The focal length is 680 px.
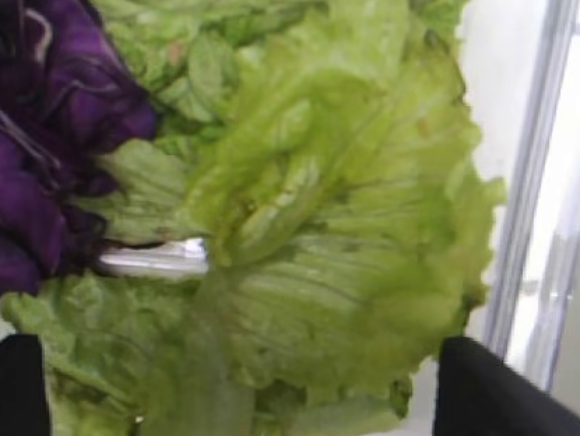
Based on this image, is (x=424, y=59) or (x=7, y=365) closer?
(x=7, y=365)

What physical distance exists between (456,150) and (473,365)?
0.05m

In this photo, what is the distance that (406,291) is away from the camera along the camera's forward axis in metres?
0.14

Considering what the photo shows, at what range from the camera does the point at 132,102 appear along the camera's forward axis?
0.15m

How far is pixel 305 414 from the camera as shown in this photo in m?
0.15

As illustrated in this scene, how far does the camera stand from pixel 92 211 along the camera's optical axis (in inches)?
5.95

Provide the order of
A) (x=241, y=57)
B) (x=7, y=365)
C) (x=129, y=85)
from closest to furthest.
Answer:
(x=7, y=365) < (x=241, y=57) < (x=129, y=85)

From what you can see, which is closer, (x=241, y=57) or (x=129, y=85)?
(x=241, y=57)

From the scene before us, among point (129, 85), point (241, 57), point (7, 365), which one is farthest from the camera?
point (129, 85)

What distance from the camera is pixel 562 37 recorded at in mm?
112

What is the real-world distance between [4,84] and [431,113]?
8.8 cm

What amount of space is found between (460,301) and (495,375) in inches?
1.41

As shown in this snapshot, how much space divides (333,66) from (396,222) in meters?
0.04

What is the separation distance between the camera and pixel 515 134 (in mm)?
166

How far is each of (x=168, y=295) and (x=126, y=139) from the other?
0.04 meters

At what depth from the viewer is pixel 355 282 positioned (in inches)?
5.87

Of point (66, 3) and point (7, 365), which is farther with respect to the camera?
point (66, 3)

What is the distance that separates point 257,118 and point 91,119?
44 millimetres

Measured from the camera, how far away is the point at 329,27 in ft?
0.39

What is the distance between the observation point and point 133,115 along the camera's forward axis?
0.15m

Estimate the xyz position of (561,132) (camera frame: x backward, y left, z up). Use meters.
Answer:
(-0.116, -0.044, 0.014)

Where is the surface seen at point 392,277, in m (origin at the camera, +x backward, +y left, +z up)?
(-0.146, -0.021, -0.012)

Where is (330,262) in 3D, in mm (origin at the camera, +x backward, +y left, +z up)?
(-151, -9, -10)
